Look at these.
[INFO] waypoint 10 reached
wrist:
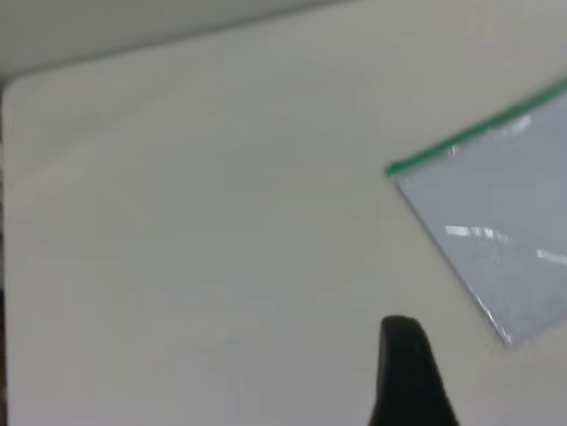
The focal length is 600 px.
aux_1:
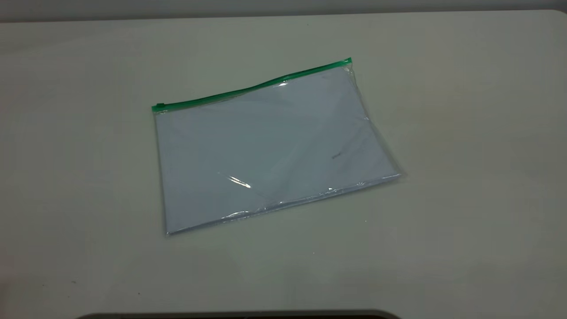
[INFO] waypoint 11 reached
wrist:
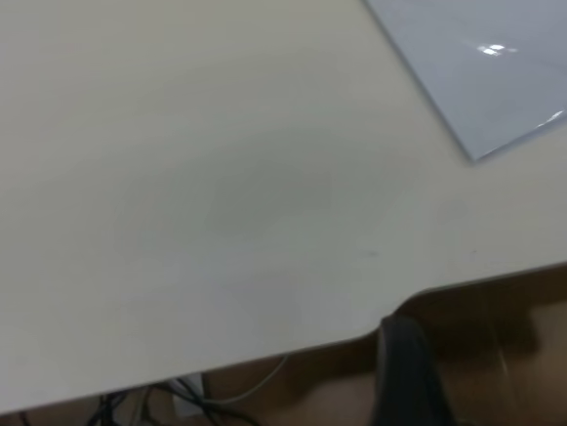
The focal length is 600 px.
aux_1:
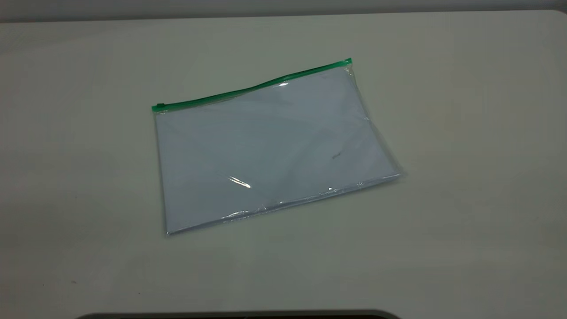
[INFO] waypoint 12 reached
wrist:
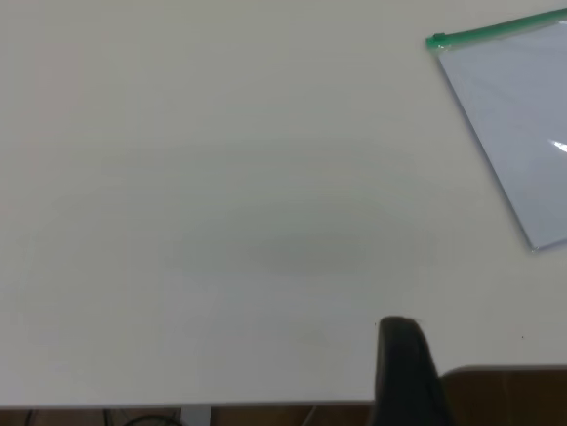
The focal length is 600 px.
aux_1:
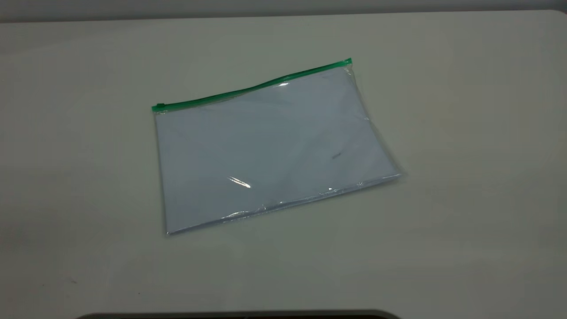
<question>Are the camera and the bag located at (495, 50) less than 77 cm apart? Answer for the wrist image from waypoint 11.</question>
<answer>Yes</answer>
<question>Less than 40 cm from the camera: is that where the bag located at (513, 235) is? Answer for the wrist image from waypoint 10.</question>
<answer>No</answer>
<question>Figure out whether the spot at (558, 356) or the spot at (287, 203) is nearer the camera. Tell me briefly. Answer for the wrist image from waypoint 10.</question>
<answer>The spot at (558, 356).</answer>
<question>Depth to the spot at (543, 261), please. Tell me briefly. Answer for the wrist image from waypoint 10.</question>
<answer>63.1 cm from the camera.</answer>
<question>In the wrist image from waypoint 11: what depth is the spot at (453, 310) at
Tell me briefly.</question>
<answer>Approximately 128.0 cm.</answer>
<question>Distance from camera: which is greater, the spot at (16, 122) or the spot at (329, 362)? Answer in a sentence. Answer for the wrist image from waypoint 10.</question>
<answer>The more distant is the spot at (16, 122).</answer>
